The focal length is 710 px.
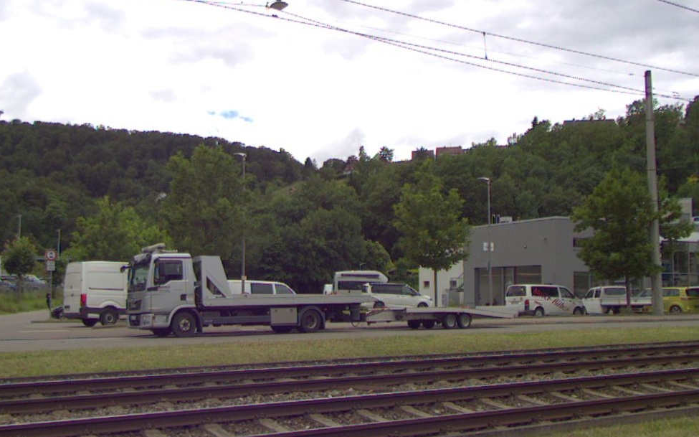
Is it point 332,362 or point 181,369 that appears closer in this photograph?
point 181,369

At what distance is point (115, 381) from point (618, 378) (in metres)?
7.59

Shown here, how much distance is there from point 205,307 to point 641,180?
95.4 ft

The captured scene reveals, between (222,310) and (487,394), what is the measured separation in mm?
14085

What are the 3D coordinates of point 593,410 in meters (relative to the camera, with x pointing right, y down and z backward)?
(2.72, 2.10, -8.39)

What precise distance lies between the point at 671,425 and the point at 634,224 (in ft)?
121

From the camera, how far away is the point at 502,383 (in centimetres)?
997

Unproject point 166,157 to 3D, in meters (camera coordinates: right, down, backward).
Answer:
(-7.53, -2.42, -28.38)

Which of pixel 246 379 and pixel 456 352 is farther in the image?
pixel 456 352

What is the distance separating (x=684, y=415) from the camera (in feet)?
25.2

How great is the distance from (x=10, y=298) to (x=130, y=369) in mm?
45063

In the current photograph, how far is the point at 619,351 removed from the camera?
1608cm

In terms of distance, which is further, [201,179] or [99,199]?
[99,199]

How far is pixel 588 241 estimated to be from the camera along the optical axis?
42745mm

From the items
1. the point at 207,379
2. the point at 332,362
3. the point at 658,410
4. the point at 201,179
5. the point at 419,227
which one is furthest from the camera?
the point at 419,227

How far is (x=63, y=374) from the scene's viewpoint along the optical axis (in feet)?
32.9

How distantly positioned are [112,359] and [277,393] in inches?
144

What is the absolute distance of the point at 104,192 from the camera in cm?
3457

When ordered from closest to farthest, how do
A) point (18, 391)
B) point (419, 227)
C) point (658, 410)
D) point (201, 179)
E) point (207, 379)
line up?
point (658, 410) → point (18, 391) → point (207, 379) → point (201, 179) → point (419, 227)

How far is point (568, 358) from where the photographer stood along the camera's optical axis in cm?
1321

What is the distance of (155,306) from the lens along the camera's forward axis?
67.6ft

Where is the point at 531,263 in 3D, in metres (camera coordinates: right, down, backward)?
(17.30, 4.34, -71.89)

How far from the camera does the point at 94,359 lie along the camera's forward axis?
1103 centimetres
